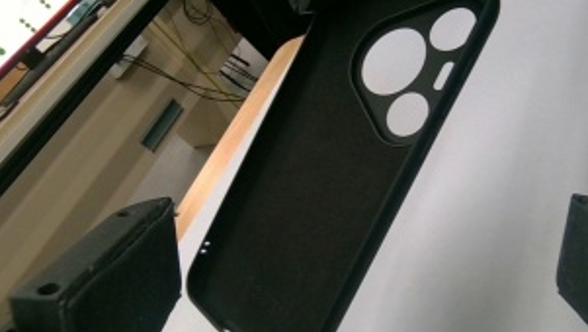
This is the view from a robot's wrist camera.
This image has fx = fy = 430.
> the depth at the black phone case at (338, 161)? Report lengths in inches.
6.7 inches
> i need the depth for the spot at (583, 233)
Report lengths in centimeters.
8.2 centimeters
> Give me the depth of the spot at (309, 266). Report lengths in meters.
0.162 meters
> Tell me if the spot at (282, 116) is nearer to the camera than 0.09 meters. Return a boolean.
false
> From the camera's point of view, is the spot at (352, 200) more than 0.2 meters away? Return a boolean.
false
